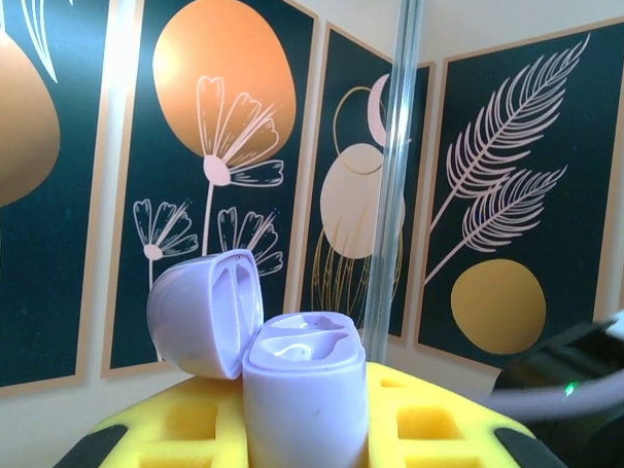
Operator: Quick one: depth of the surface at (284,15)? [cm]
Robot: 70.7 centimetres
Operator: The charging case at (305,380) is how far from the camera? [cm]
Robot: 6.1 centimetres
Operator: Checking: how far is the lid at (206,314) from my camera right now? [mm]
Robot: 67 millimetres
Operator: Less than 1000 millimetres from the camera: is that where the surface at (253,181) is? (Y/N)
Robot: Y
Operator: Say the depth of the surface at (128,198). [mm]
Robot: 551 millimetres
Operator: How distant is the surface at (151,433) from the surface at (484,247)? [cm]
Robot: 81.8 centimetres
